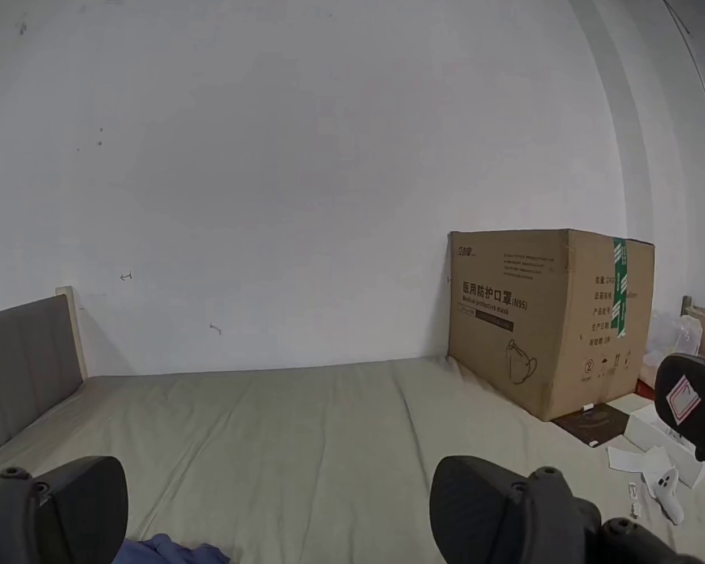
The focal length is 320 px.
the point at <336, 373> depth value: 109.7 centimetres
lens-to-point at <103, 328> distance: 96.3 centimetres
line length the point at <151, 204> to the point at <103, 328>: 51.7 centimetres
depth reading for the point at <56, 254>: 88.6 centimetres
foreground pick, the point at <159, 416> vs the point at <151, 204>: the point at <159, 416>
